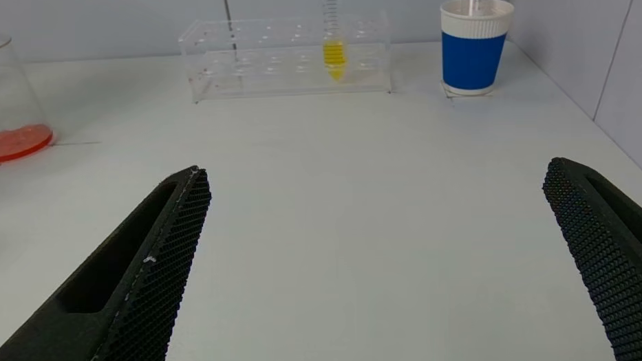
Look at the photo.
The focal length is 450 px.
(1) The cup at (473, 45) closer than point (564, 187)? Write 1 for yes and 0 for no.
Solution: 0
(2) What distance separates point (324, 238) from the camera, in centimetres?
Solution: 32.9 centimetres
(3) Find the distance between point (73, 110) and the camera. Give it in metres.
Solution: 0.551 metres
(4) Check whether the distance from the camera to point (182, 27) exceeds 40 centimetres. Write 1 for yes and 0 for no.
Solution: 1
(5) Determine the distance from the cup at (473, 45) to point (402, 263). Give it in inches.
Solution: 10.9 inches
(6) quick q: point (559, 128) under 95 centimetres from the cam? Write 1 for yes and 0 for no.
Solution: 1
